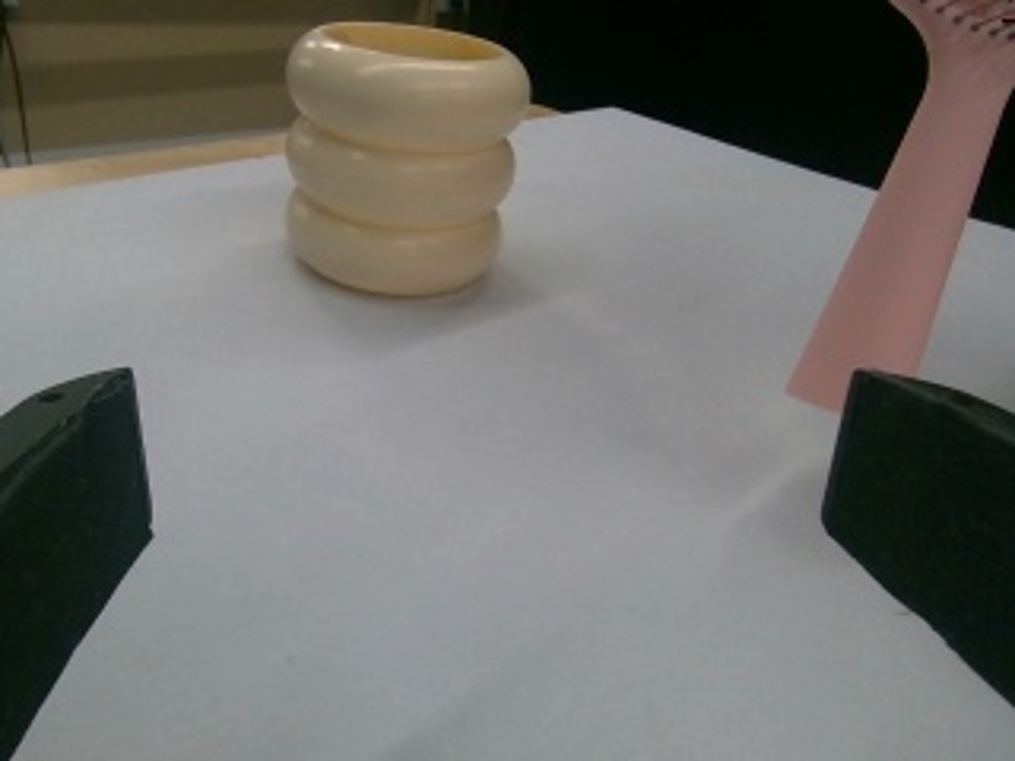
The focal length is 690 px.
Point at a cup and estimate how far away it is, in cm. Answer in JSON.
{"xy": [407, 153], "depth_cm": 27.3}
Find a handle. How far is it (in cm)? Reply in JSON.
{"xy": [911, 239], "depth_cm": 19.7}
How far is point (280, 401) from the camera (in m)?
0.242
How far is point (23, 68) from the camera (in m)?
1.300
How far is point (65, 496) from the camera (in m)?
0.072
